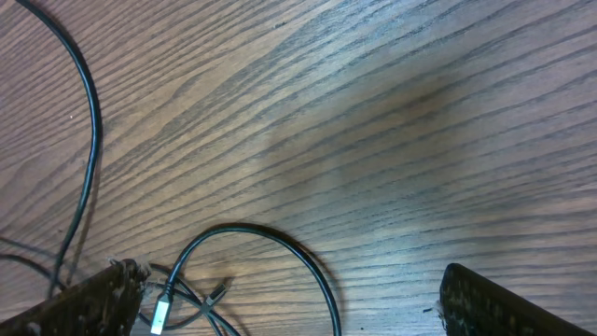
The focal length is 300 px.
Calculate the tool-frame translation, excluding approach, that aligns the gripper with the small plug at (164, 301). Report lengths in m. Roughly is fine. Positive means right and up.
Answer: -0.09, -0.11
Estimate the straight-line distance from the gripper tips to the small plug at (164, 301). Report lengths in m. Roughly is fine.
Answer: 0.16
